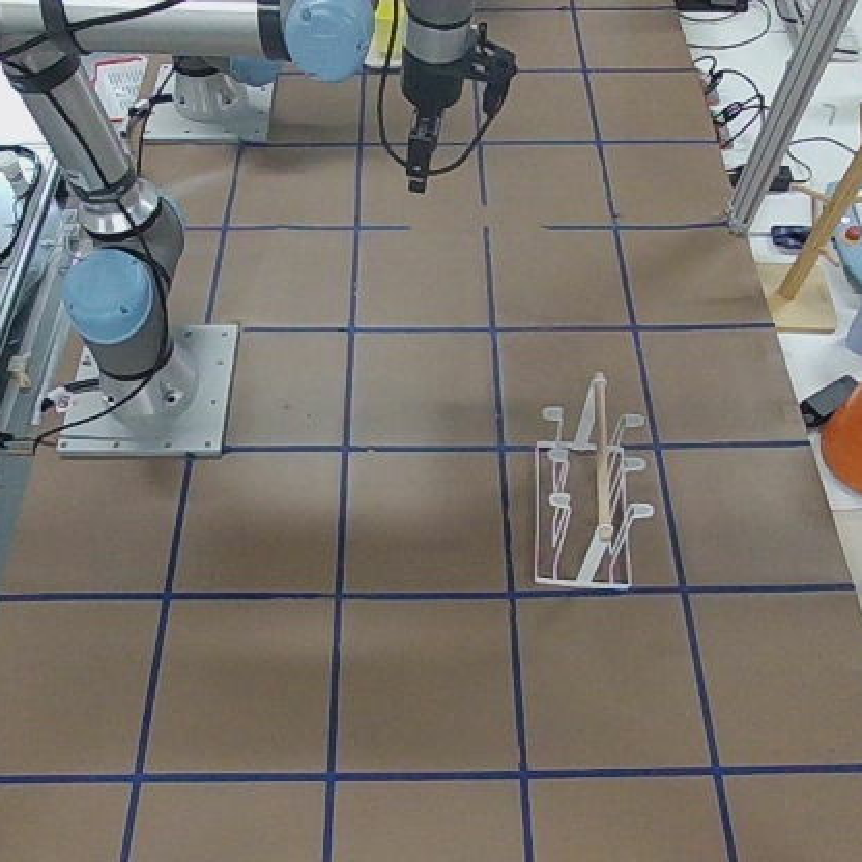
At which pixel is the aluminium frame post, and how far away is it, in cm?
(821, 42), 110.1 cm
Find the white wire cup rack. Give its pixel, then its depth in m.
(581, 508), 1.118 m
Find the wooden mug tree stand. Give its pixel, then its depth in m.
(829, 212), 1.255 m
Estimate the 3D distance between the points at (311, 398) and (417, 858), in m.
0.685
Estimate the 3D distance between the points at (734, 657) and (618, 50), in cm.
137.0
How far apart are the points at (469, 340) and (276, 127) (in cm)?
67.7
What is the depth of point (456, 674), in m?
1.005
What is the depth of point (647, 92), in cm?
162.2
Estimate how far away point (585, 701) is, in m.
0.987
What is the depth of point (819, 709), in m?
0.978
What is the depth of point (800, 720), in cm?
97.4
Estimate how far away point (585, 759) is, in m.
0.952
